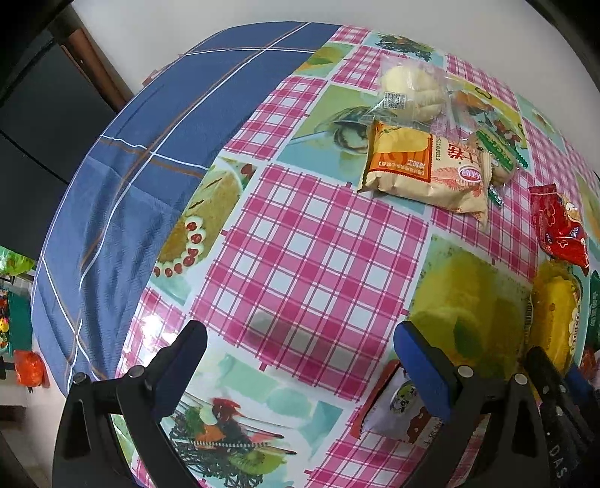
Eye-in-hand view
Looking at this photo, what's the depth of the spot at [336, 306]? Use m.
Roughly 0.130 metres from the viewpoint.
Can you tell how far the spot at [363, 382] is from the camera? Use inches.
Around 4.6 inches.
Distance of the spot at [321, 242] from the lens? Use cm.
Close to 14.1 centimetres.
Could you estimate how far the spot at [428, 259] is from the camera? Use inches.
About 5.1 inches from the camera.
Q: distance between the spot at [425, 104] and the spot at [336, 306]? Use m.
About 0.167 metres, straight-line.
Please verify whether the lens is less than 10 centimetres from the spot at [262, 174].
no
